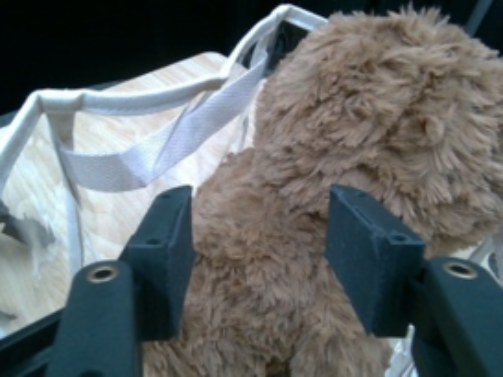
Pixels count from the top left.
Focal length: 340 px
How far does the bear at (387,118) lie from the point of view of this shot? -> 5.3 inches.
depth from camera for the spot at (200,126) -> 8.8 inches.
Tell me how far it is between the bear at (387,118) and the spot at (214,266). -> 4.0 inches.
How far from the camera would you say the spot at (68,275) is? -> 11.9 inches.
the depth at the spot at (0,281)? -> 11.5 inches.
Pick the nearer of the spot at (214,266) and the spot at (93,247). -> The spot at (214,266).
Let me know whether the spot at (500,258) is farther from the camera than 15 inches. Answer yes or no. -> No.
